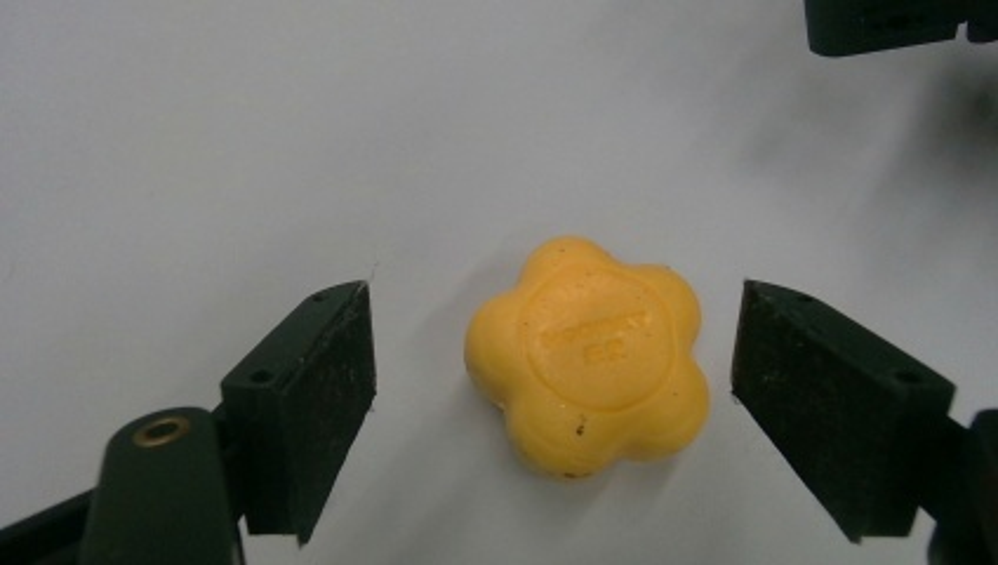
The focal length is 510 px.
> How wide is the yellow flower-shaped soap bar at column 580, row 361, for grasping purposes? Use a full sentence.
The span of the yellow flower-shaped soap bar at column 580, row 361 from edge to edge is 2.2 in.
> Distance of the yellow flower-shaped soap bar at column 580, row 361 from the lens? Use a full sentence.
The estimated depth of the yellow flower-shaped soap bar at column 580, row 361 from the camera is 4.8 in.
